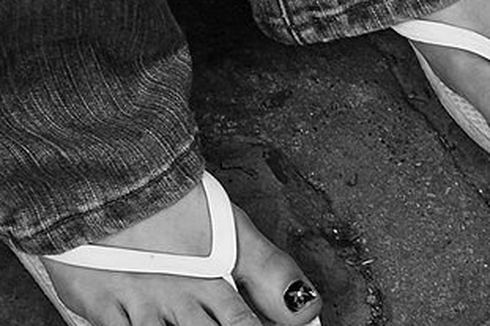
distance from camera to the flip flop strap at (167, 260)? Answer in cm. 80.7 cm.
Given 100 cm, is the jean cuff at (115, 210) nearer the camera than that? Yes.
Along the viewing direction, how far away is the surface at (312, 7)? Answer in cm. 85.0 cm.
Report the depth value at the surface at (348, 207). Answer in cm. 88.9 cm.
